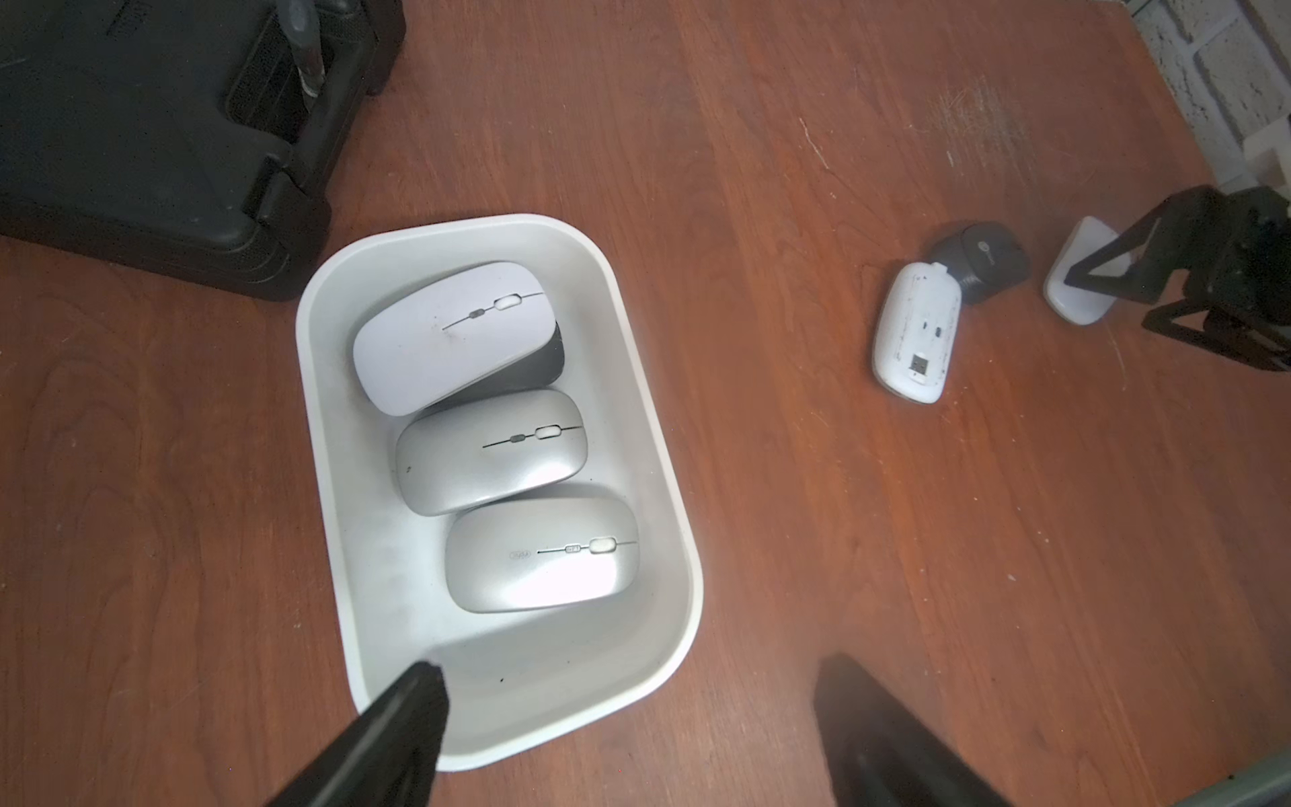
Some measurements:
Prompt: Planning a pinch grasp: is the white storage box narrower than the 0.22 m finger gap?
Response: yep

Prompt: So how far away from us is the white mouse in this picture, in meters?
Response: 0.393 m

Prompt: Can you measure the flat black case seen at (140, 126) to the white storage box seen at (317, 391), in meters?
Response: 0.167 m

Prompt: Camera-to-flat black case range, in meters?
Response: 0.232 m

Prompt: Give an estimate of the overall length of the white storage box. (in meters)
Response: 0.249 m

